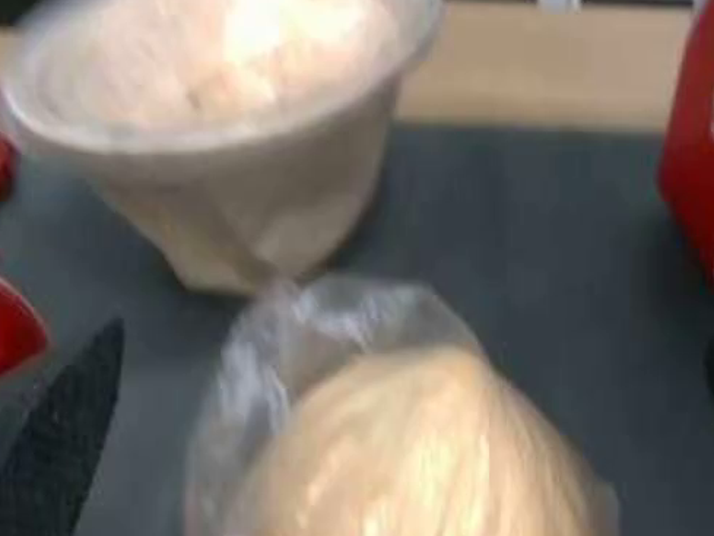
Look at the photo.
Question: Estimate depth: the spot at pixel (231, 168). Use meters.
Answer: It's 0.223 m away.

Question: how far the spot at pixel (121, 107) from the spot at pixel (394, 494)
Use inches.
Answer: About 8.8 in, straight-line.

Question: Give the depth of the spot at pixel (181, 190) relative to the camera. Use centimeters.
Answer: Roughly 23.3 cm from the viewpoint.

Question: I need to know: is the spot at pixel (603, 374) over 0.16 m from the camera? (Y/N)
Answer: Y

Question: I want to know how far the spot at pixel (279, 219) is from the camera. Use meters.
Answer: It's 0.260 m away.

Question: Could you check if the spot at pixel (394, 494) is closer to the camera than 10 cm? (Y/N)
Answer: N

